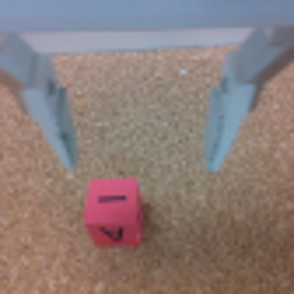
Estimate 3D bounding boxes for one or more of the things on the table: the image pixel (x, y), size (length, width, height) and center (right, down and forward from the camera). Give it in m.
red cube: [113, 208], [0.037, 0.037, 0.034], [-0.021, 0.046, 0.260] m

